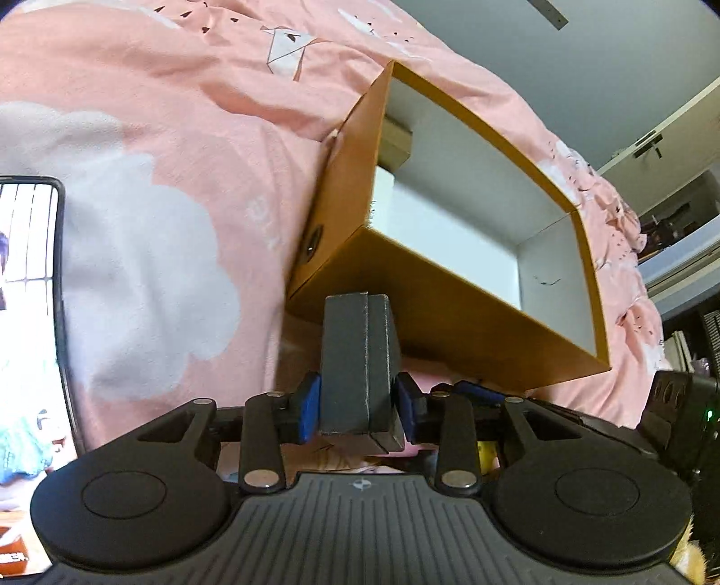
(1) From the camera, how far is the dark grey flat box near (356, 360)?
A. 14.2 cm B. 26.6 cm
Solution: A. 14.2 cm
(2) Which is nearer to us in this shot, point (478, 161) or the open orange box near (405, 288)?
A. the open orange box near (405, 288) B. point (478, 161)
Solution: A. the open orange box near (405, 288)
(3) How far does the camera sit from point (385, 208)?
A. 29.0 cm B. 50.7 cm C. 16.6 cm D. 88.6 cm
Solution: A. 29.0 cm
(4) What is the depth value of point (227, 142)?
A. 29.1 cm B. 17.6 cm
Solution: B. 17.6 cm
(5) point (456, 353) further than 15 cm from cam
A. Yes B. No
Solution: A. Yes
